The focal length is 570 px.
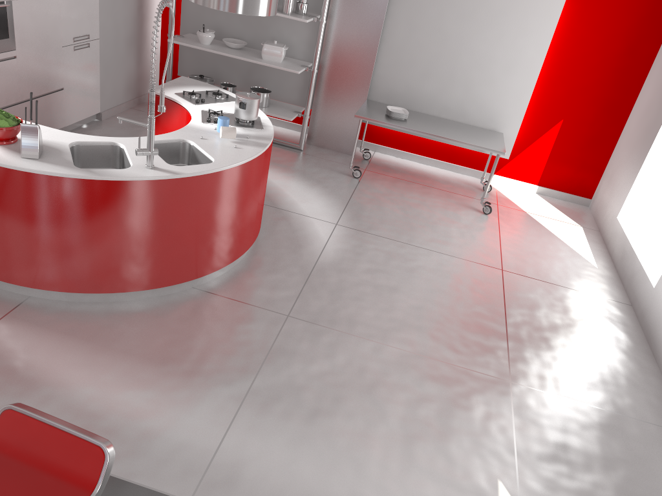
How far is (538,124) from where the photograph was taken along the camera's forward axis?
21.2ft

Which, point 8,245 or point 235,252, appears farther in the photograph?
point 235,252

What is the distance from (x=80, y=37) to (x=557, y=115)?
504cm

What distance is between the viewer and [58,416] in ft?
9.17

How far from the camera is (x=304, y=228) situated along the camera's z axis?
495cm

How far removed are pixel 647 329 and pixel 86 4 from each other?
5720mm

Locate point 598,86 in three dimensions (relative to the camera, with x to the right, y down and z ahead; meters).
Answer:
(2.88, -1.74, 6.16)

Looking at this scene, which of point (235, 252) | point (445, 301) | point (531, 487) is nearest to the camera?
point (531, 487)

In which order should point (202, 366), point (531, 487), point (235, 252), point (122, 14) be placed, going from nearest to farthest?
1. point (531, 487)
2. point (202, 366)
3. point (235, 252)
4. point (122, 14)

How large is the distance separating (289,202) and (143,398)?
2.71 meters

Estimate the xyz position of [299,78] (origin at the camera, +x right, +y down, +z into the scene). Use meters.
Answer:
(-0.36, -1.94, 6.55)

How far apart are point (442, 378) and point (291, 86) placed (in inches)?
166

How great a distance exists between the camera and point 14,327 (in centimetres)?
327

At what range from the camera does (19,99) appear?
494cm

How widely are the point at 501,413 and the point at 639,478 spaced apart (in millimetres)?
786

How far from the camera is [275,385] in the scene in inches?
128

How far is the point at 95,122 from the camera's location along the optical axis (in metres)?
6.16

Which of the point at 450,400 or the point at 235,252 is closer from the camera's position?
the point at 450,400

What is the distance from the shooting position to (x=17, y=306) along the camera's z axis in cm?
342

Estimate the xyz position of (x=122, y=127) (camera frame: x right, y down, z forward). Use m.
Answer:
(-2.25, -1.30, 6.18)

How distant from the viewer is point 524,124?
6514 mm

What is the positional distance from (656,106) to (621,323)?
7.70 ft

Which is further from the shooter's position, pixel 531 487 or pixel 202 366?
pixel 202 366
